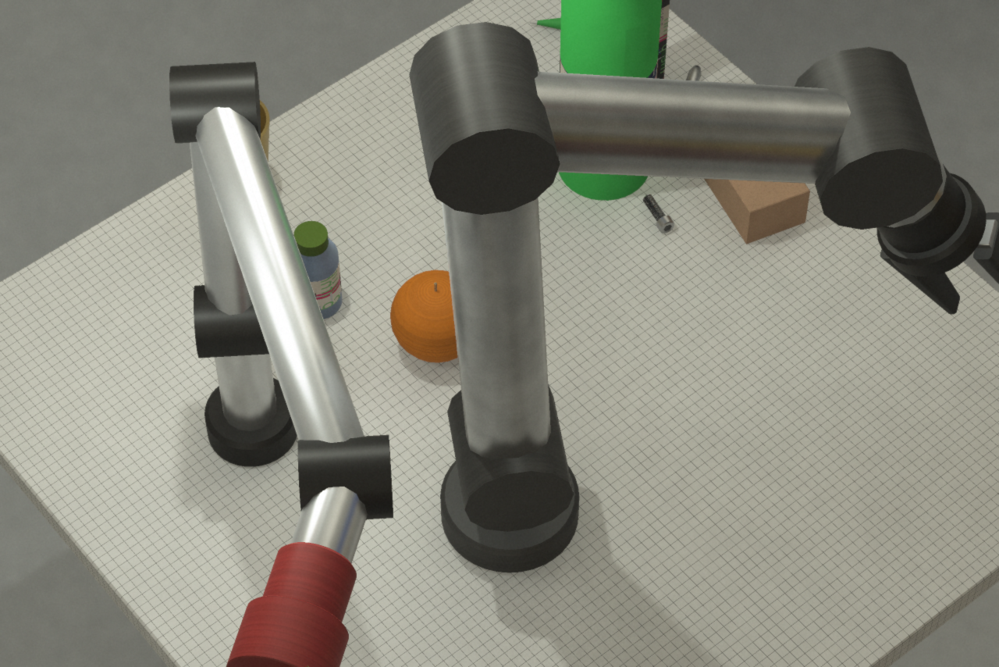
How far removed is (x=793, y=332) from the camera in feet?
7.496

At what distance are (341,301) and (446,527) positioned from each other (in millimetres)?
270

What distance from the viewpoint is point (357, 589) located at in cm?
213.0

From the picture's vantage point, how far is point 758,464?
2202 mm

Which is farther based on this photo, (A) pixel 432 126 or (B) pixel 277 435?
(B) pixel 277 435

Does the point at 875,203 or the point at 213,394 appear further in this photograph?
the point at 213,394

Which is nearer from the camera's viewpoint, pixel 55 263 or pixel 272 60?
pixel 55 263

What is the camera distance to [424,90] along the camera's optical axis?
1733mm

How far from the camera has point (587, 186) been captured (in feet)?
7.752

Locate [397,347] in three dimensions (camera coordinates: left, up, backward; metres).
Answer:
(0.091, -0.013, -2.276)

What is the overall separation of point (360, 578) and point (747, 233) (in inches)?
19.52

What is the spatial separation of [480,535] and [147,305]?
40.5 centimetres

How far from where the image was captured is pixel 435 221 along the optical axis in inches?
92.94

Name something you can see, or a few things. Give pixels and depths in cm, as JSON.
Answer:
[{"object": "bottle", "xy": [321, 265], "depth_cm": 223.7}]

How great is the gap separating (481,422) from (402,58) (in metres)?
0.591

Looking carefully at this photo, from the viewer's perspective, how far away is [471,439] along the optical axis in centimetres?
204.4

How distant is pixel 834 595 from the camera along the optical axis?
212.5 centimetres

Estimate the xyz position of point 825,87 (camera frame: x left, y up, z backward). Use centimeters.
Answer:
(-23.5, 17.7, -182.6)
